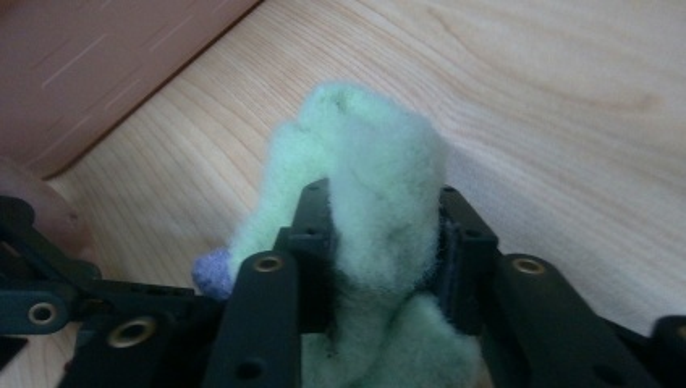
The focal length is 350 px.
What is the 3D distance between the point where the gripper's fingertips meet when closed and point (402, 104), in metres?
0.059

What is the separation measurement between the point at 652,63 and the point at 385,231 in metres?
0.126

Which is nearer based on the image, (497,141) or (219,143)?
(497,141)

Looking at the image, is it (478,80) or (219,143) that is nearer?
(478,80)

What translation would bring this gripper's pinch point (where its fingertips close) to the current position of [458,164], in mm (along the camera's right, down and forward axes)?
(34, -17, 17)

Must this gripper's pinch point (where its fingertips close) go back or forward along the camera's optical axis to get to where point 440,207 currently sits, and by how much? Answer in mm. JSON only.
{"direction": "back", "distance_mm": 29}

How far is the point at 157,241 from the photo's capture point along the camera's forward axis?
0.509 ft

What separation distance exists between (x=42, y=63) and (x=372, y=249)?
0.177 m

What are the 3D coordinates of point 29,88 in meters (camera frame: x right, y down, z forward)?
(-0.142, -0.048, 0.158)

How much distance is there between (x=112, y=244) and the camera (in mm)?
162

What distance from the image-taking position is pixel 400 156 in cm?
7.1

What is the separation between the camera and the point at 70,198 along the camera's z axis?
0.605 ft

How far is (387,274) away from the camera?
0.242ft

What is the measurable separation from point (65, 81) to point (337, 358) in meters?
0.182

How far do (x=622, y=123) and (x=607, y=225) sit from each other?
38 millimetres

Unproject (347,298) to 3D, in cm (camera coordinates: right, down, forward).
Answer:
(0.1, 2.2, 7.5)

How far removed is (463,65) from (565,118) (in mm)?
46

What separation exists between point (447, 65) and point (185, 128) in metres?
0.132

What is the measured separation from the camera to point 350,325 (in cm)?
7.6

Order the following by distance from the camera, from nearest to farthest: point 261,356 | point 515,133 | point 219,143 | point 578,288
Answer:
point 261,356
point 578,288
point 515,133
point 219,143

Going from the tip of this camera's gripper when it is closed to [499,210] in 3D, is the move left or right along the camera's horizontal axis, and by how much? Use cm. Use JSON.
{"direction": "right", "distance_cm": 4.4}

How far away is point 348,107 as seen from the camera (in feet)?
0.274

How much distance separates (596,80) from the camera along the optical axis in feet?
0.420

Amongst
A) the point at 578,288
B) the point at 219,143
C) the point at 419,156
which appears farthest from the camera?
the point at 219,143

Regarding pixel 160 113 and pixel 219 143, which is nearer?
pixel 219 143

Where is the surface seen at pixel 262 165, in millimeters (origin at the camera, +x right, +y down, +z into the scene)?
(-35, -12, 156)

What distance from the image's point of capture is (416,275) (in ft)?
0.255
